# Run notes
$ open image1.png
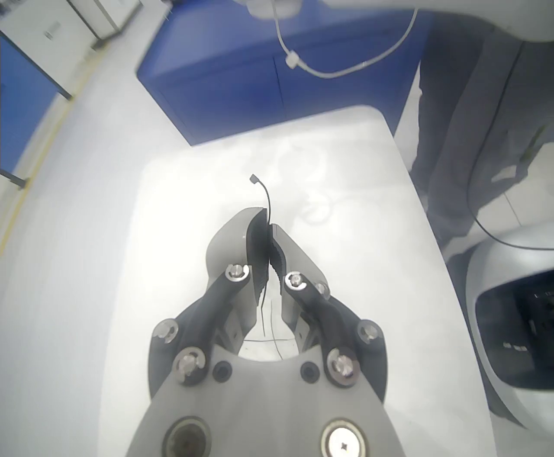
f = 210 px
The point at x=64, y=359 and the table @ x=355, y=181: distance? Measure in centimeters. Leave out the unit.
190.1
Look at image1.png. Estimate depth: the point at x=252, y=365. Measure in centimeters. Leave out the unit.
6.1
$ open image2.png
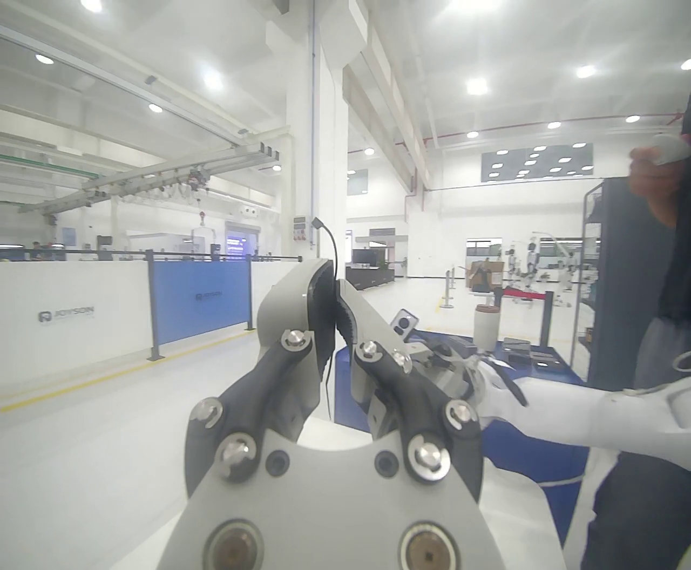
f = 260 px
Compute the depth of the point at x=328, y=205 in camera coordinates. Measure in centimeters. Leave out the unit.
474.0
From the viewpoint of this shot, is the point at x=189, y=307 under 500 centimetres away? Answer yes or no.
Yes.
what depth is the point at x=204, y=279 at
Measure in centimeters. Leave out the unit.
321.4
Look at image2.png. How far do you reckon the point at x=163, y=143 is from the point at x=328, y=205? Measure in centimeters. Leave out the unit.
356.2
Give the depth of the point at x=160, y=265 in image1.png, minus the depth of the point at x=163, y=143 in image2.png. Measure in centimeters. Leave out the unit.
-451.4
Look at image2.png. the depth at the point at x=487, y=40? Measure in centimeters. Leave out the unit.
428.4
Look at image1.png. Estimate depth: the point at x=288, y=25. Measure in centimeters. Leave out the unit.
40.1
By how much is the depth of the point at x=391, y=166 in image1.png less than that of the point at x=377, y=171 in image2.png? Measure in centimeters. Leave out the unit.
704.7
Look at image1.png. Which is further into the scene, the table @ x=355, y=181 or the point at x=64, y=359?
point at x=64, y=359
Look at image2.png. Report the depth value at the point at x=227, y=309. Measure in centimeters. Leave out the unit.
354.8
